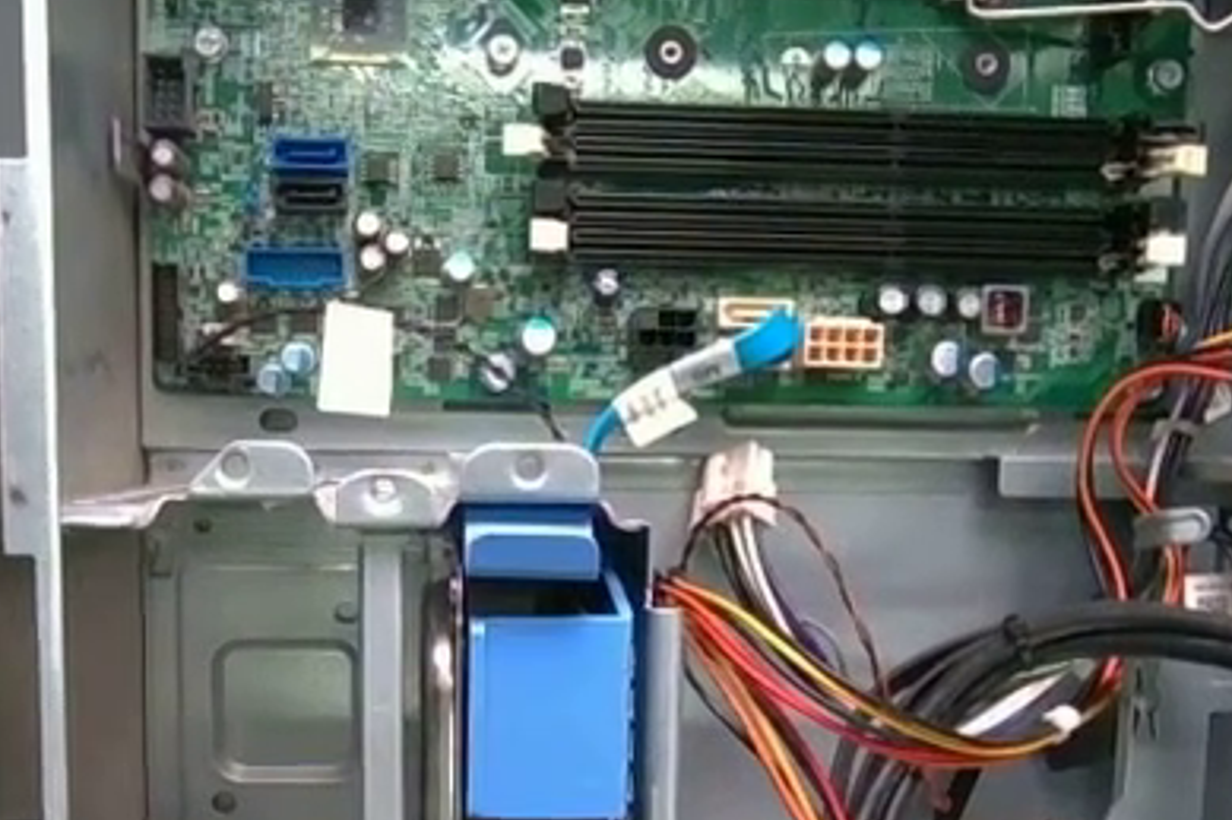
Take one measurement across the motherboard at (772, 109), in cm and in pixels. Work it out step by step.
True size ≈ 24.4 cm
Edge pixels: (144, 109), (1182, 109)
Apparent size = 1182 - 144 = 1038 px
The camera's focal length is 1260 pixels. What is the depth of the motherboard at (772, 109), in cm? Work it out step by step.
Depth = focal length · true size / apparent size = 1260 · 24.4 / 1038 = 29.6 cm
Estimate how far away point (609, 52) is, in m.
0.290
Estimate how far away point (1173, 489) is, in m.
0.292
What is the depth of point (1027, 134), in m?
0.293
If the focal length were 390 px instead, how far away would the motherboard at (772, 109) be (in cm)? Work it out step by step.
Depth = focal length · true size / apparent size = 390 · 24.4 / 1038 = 9.2 cm
